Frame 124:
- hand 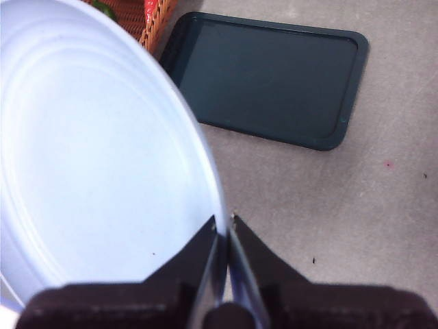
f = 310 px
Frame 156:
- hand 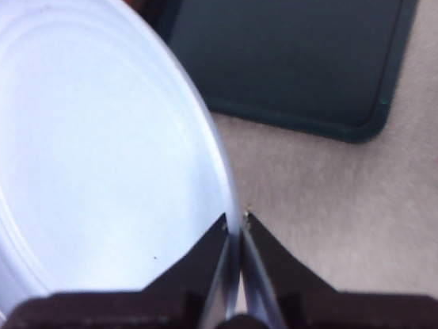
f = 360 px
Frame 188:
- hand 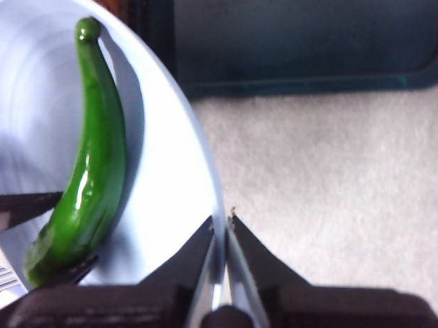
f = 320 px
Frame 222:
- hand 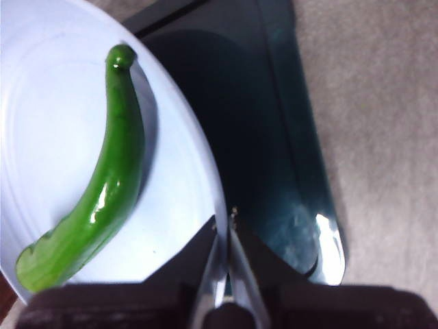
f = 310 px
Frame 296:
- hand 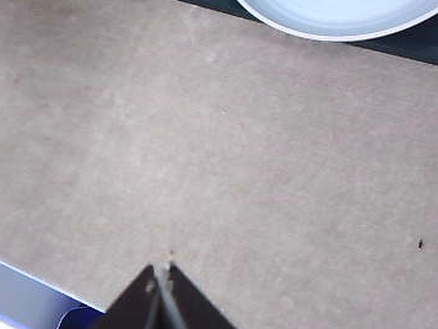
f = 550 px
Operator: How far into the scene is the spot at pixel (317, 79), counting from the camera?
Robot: 16.5in
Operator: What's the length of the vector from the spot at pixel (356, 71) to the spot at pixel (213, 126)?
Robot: 4.3in
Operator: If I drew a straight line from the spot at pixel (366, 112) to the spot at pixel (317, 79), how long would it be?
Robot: 1.7in
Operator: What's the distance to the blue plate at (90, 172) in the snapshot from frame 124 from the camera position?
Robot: 6.8in
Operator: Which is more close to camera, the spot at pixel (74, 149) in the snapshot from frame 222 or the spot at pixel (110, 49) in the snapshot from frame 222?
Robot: the spot at pixel (110, 49) in the snapshot from frame 222
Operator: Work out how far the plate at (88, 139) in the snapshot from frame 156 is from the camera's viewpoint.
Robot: 6.8in
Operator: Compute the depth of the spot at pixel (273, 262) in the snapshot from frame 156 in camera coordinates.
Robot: 3.7in
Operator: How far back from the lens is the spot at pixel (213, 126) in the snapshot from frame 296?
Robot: 16.7in
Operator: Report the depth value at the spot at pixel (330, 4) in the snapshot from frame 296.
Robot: 16.8in
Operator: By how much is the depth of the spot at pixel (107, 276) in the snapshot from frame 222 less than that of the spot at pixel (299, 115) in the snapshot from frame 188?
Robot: 2.0in
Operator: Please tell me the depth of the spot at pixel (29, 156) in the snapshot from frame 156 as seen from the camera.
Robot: 7.5in
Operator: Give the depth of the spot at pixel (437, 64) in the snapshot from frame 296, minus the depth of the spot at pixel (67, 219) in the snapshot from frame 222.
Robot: 9.2in
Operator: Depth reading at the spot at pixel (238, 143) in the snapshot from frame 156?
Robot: 13.1in
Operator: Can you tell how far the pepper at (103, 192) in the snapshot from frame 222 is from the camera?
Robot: 5.9in
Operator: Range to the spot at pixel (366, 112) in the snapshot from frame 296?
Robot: 15.9in
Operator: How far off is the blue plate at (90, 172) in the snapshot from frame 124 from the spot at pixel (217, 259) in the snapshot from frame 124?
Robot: 3.9in
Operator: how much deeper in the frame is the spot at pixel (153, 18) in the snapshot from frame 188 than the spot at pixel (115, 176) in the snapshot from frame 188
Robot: 5.7in
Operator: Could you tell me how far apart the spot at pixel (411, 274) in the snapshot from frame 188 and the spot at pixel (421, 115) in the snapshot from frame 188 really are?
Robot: 4.1in
